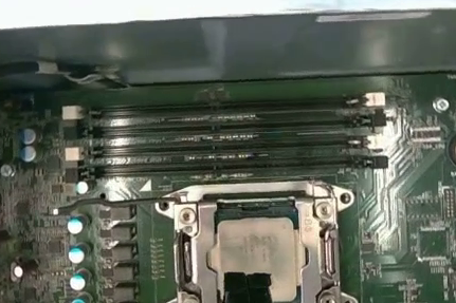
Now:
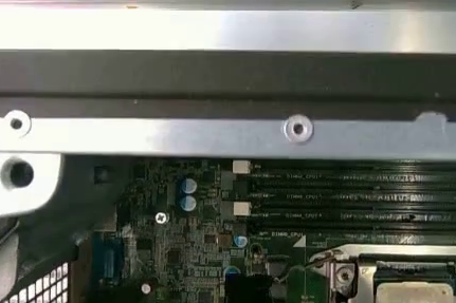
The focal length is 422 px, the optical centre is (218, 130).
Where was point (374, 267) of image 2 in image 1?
[214, 206]
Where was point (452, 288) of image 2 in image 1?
[292, 222]
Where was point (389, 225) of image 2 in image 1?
[232, 164]
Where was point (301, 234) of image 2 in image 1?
[146, 179]
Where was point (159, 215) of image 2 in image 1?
[4, 168]
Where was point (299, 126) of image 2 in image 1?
moved
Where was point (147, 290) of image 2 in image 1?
out of view
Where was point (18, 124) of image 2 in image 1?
out of view
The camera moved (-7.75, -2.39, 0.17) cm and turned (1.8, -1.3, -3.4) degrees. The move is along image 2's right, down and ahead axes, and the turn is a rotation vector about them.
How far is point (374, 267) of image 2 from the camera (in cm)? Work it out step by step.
In image 1: (214, 206)
Lens distortion: small
Corrected for the turn = (214, 206) rotated by (-1.8, 1.3, 3.4) degrees = (219, 220)
Disparity in x = 219 - 374 = -155 px
Pixels from centre = 219 - 218 = 1 px
Depth = (focal length * move right - pixels from centre * move ahead) / disparity = (422 * (-7.75) - 1 * 0.17) / (-155) = (-3270.5 - 0.17) / (-155) = -3270.67 / (-155) = 21.1 cm
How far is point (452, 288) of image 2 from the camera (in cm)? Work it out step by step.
In image 1: (292, 222)
Lens distortion: small
Corrected for the turn = (292, 222) rotated by (-1.8, 1.3, 3.4) degrees = (296, 241)
Disparity in x = 296 - 452 = -156 px
Pixels from centre = 296 - 218 = 78 px
Depth = (focal length * move right - pixels from centre * move ahead) / disparity = (422 * (-7.75) - 78 * 0.17) / (-156) = (-3270.5 - 13.26) / (-156) = -3283.76 / (-156) = 21.0 cm
